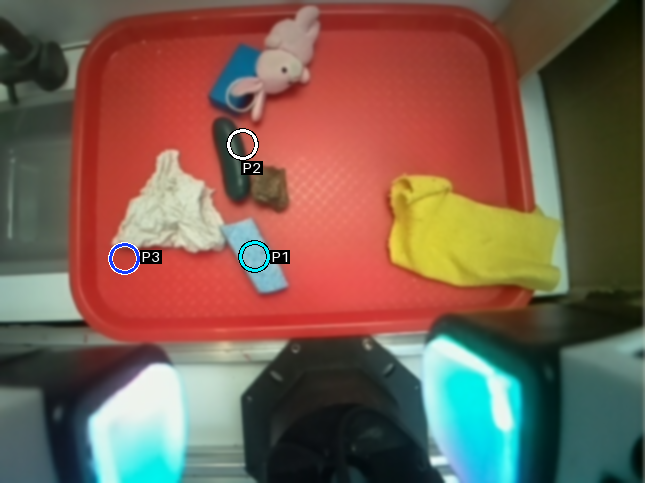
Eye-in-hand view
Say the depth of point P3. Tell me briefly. The depth at point P3 is 285 mm.
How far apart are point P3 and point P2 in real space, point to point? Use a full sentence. In the real scene, point P3 and point P2 are separated by 143 mm, point to point.
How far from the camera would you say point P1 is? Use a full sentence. Judging by eye, point P1 is 277 mm from the camera.
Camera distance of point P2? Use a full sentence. From where the picture was taken, point P2 is about 282 mm away.
